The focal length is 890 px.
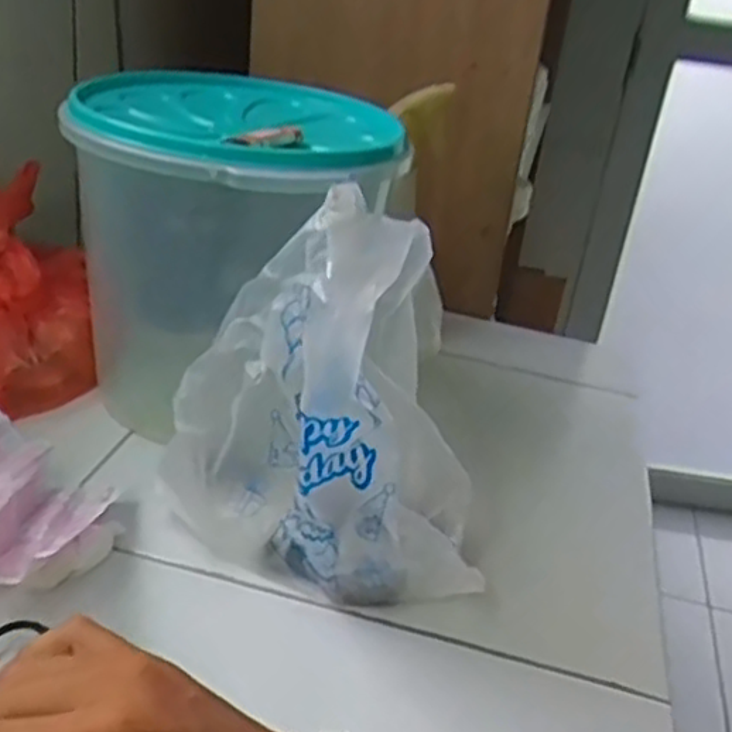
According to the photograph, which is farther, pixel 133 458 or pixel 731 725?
pixel 731 725

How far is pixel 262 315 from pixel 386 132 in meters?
0.207

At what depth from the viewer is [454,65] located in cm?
89.1

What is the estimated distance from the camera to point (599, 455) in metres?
0.956

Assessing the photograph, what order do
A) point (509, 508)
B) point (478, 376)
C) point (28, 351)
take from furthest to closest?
point (509, 508), point (478, 376), point (28, 351)

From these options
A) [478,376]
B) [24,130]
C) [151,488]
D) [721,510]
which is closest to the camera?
[151,488]

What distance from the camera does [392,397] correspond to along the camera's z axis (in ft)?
1.752

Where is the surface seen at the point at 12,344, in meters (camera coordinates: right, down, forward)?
(-0.271, -0.017, 0.672)

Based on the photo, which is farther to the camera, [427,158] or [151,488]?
[427,158]

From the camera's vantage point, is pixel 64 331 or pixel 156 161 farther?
pixel 64 331

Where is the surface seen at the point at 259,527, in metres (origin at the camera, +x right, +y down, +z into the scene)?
(-0.068, 0.103, 0.564)

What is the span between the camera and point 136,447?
2.174 ft

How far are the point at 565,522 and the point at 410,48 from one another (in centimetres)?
54.7

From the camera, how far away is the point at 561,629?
1102 mm

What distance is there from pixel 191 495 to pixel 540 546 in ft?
1.960

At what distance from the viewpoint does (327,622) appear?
1.753 ft

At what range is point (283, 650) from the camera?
0.532 meters

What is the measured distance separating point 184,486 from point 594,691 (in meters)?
0.277

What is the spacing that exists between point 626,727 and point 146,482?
34.3cm

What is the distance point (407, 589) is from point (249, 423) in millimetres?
142

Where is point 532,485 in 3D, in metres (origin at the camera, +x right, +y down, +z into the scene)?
(0.190, 0.137, 1.022)

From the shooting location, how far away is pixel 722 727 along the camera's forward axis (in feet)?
4.817

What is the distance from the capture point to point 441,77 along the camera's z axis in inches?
34.58
